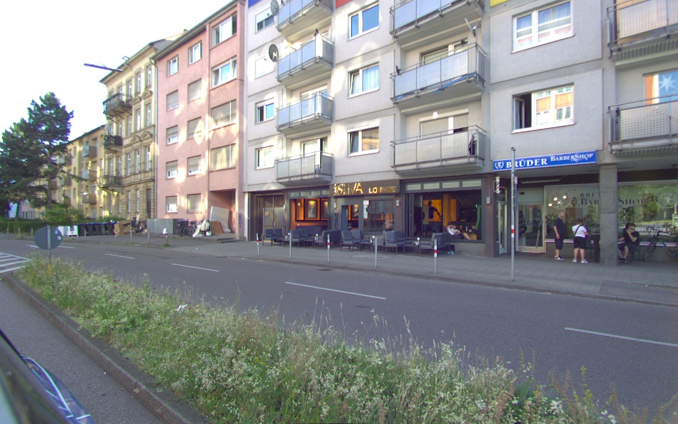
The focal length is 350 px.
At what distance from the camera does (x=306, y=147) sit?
66.9 ft

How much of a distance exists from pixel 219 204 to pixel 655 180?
2382 centimetres

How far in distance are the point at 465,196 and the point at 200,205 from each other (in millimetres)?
18805

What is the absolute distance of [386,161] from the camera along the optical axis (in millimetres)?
15846

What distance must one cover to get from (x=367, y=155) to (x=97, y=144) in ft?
130

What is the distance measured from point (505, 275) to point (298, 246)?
10444mm

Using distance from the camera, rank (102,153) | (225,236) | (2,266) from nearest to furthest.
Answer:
(2,266)
(225,236)
(102,153)

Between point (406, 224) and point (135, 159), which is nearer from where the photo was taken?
point (406, 224)

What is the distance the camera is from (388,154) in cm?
1575

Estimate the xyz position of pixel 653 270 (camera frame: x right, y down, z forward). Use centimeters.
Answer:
(895, 163, 986)

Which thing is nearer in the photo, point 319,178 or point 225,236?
point 319,178

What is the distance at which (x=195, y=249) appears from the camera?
19344 mm

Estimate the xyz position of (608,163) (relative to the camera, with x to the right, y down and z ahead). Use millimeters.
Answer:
(8505, -1417, 10916)

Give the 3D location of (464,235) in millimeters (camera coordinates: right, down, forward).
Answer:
(5375, 972, 14510)

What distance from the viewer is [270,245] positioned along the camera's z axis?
20.5m

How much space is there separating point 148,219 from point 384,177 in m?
25.9

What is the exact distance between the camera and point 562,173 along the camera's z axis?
522 inches

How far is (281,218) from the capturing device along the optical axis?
21.6 metres

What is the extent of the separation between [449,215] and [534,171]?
6627 millimetres

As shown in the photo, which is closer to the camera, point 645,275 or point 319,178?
point 645,275

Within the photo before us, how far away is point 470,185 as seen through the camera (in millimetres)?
13698

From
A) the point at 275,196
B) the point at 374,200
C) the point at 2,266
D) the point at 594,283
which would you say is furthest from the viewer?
the point at 275,196

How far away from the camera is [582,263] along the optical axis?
11.4 metres
